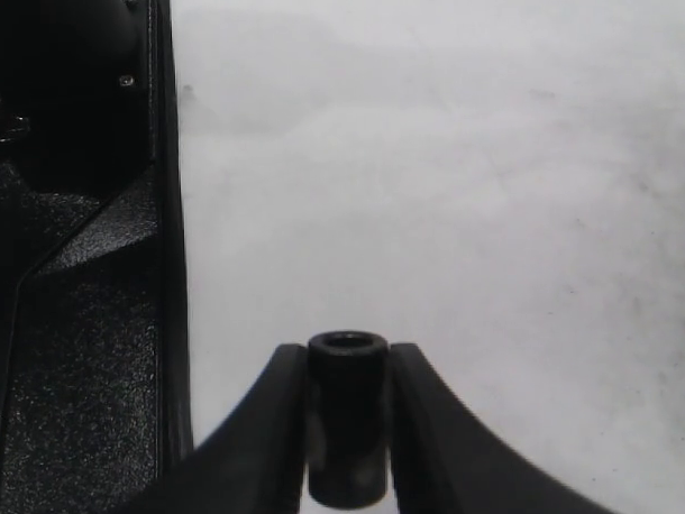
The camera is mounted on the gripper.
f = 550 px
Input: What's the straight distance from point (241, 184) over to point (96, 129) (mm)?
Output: 88mm
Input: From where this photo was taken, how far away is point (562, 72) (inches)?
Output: 13in
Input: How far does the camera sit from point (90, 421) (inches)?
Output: 9in
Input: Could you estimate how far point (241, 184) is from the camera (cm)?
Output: 29cm
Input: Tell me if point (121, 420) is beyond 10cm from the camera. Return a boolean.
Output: True
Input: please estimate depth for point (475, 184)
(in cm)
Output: 29cm
